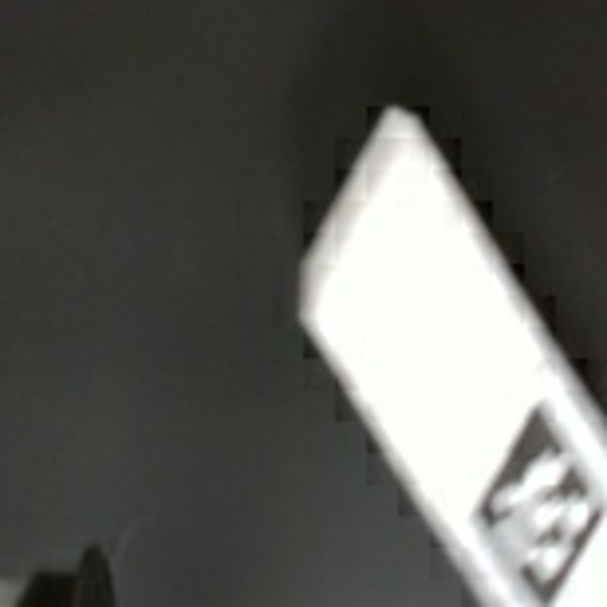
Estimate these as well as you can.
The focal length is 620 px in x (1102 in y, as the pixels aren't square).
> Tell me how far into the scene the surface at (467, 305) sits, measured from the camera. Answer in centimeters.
about 11.9cm
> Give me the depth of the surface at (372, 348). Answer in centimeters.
about 12.1cm
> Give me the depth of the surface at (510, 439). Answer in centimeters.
about 12.3cm
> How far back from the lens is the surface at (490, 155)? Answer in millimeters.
about 146mm
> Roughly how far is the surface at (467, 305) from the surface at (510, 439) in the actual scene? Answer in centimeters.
about 1.8cm
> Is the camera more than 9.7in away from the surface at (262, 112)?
no
